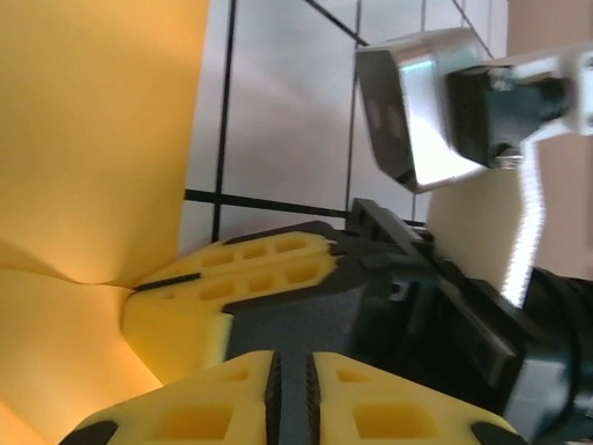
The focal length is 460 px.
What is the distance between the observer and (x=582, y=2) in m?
0.595

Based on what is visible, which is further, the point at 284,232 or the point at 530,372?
the point at 284,232

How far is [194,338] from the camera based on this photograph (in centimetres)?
12.1

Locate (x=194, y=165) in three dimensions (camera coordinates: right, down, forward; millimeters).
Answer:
(-36, -20, 162)

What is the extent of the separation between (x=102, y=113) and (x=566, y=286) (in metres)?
0.160

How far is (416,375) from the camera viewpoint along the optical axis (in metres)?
0.133

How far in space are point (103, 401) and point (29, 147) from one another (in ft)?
0.253

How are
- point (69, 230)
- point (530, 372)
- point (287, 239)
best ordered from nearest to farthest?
point (530, 372) < point (69, 230) < point (287, 239)

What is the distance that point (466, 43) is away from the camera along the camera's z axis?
0.365ft

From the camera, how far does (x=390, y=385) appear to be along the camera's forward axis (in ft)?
0.248

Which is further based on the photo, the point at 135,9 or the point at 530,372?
the point at 135,9

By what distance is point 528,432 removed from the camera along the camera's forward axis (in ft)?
0.368

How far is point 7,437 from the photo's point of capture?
0.378 feet

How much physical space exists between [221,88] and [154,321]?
0.090m

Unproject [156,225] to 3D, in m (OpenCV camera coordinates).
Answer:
(-0.046, 0.001, 0.149)

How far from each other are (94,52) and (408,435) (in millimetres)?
125

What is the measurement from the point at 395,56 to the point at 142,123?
0.080 m

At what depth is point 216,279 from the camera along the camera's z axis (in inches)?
5.40

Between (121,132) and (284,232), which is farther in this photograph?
(284,232)

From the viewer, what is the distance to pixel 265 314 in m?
0.117

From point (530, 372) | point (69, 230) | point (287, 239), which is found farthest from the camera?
point (287, 239)

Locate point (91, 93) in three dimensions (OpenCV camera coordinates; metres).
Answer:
(-0.059, -0.037, 0.128)

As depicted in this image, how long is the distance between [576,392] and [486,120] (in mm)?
88
